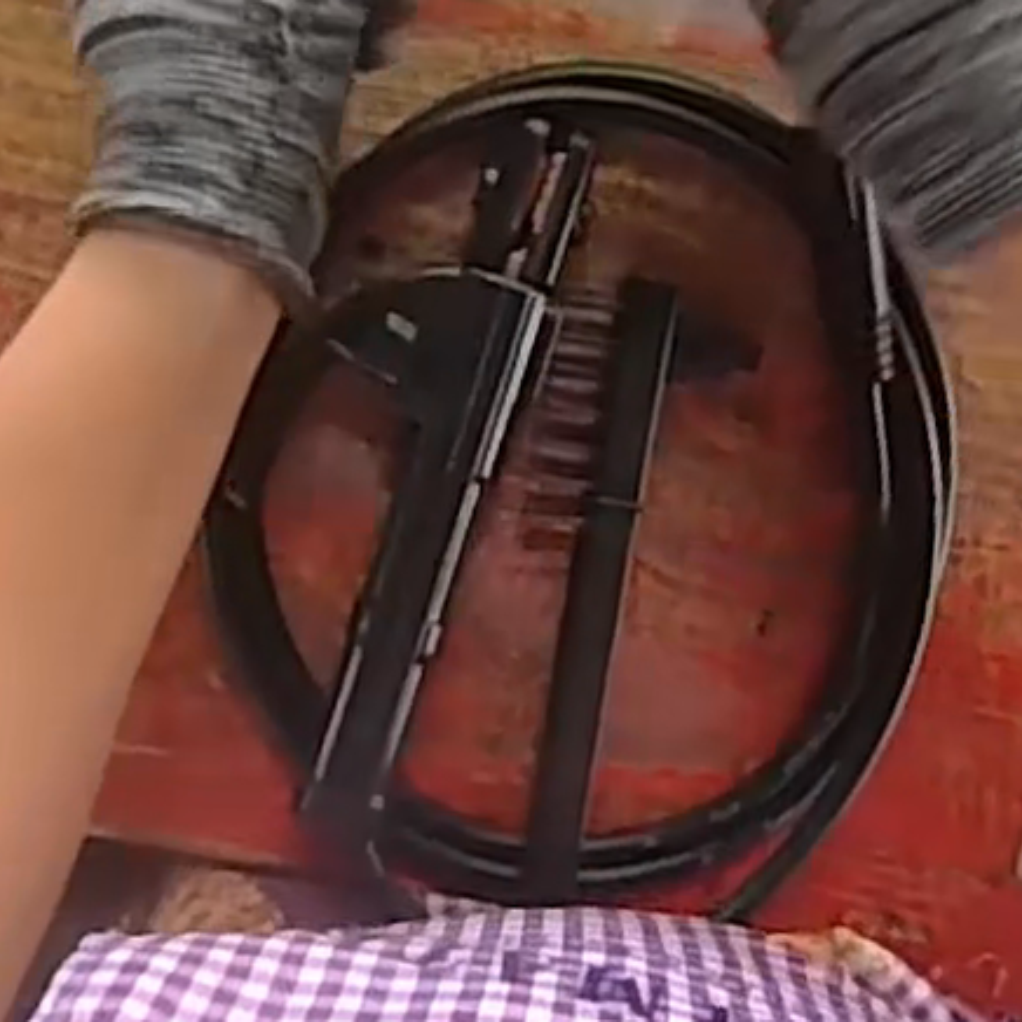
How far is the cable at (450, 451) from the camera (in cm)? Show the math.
Edge pixels: (584, 58), (584, 903)
Actual span ≈ 23.5 cm
Apparent span = 903 − 58 = 845 px
Focal length ≈ 1600 px
Distance = focal length × actual span ÷ apparent span = 1600 × 23.5 ÷ 845 = 44.5 cm
